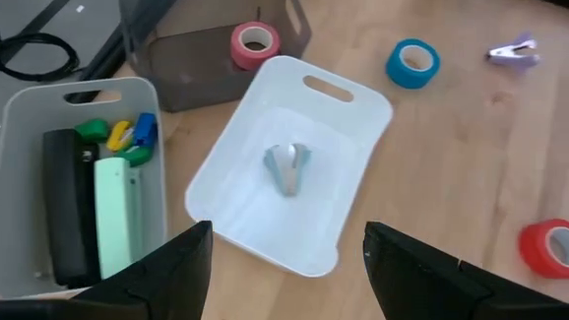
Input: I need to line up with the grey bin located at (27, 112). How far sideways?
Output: Left: 9 in
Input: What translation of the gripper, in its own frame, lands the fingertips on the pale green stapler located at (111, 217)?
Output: Left: 6 in; down: 3 in; forward: 7 in
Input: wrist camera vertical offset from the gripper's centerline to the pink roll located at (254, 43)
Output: Up: 3 in
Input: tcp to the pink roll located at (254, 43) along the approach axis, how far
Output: 14 in
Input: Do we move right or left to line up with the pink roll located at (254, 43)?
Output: Left
